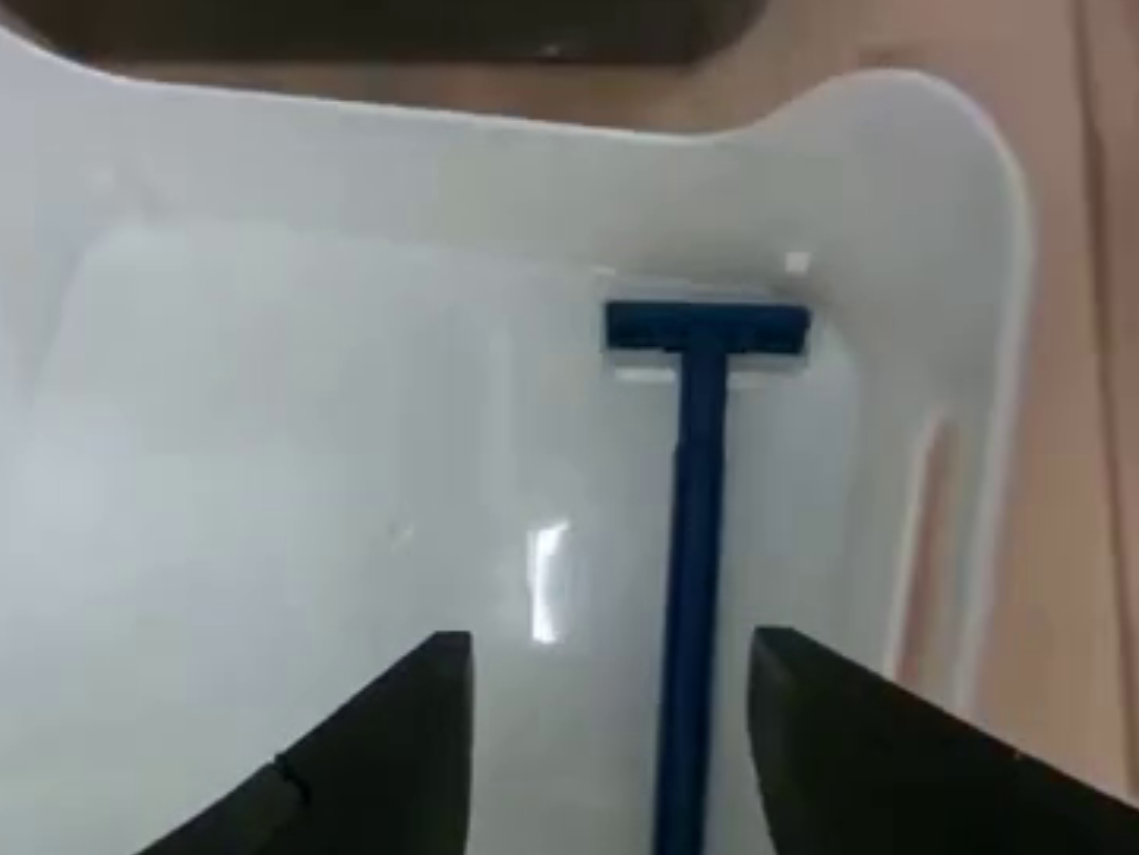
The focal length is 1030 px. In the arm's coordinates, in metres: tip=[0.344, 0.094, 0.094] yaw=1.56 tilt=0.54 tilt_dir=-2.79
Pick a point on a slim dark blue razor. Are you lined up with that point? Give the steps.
Slim dark blue razor: at (695, 582)
Where the gripper would land: (684, 675)
Error right in the image ≈ 0.002 m
Error up in the image ≈ 0.018 m
Image right, in the arm's axes = (cos(yaw), sin(yaw)) = (cos(1.56), sin(1.56)) = (0.011, 1.000)
Image up, in the arm's axes = (-sin(yaw), cos(yaw)) = (-1.000, 0.011)
Move = error right × image right + error up × image up = 0.002 × (0.011, 1.000) + 0.018 × (-1.000, 0.011) = (-0.018, 0.002) m
Target = tip + move = (0.344, 0.094) + (-0.018, 0.002) = (0.326, 0.096) m
Distance to move = √((-0.018)² + 0.002²) = 0.018 m
Lined up (within 0.02 m)? 0.018 < 0.02, so yes
